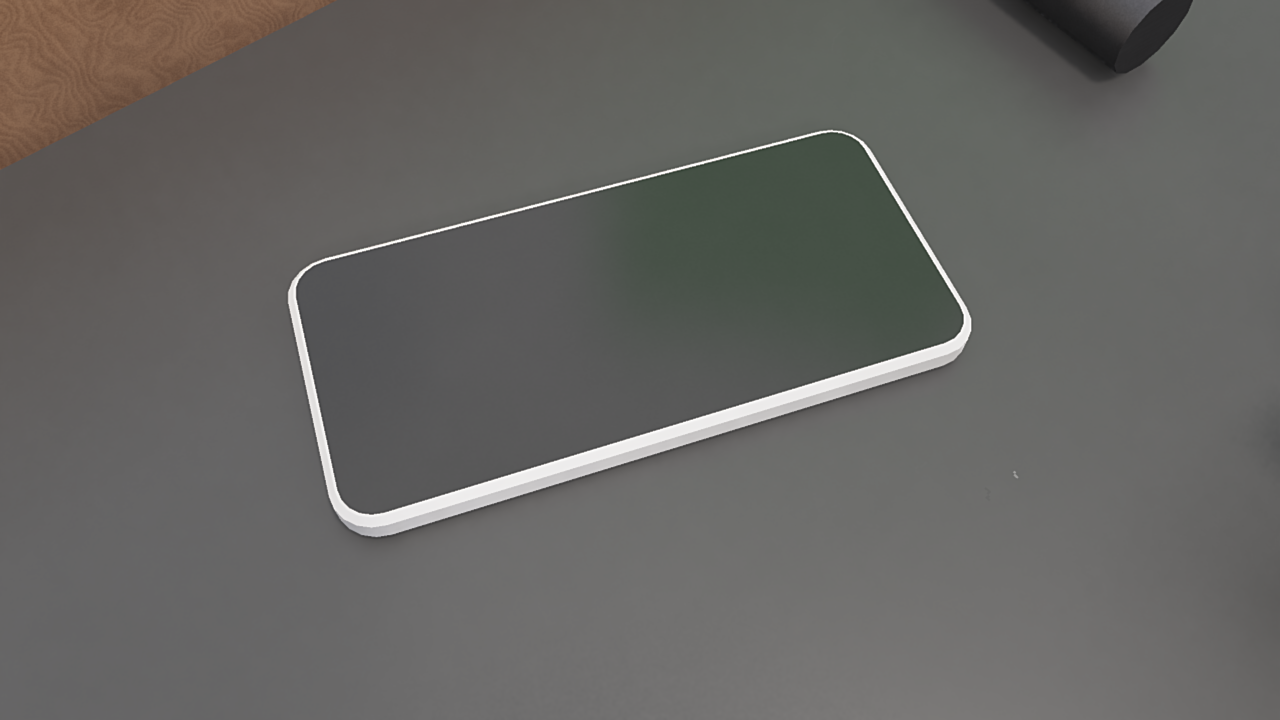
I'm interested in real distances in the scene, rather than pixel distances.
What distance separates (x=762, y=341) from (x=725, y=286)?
1.7cm

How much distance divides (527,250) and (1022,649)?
137 mm

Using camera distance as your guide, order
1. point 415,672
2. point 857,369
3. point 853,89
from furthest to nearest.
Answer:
point 853,89 > point 857,369 > point 415,672

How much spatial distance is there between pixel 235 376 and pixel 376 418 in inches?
1.55

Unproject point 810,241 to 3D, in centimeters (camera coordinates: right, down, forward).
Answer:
(4.0, -2.8, 25.3)

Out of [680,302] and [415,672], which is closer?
[415,672]

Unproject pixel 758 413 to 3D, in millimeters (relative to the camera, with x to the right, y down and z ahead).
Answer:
(26, 12, 232)

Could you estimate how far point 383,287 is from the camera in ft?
0.805

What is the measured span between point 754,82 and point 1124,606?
0.530ft

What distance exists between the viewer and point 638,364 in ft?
0.771

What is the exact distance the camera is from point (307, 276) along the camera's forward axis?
0.810 feet

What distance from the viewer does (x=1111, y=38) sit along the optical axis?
28.2 centimetres

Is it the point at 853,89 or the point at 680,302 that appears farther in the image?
the point at 853,89

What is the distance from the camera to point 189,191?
271 mm

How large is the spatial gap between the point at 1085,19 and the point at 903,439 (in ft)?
0.441

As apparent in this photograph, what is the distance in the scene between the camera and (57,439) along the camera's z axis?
0.233 metres

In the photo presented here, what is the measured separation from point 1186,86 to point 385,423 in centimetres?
23.2

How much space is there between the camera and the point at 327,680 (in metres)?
0.207

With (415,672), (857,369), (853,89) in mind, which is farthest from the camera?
(853,89)

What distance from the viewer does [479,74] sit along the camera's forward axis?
29.3 centimetres

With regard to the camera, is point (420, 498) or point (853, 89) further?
point (853, 89)

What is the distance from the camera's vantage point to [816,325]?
0.241m

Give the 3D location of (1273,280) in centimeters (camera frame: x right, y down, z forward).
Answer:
(15.3, -1.9, 25.9)
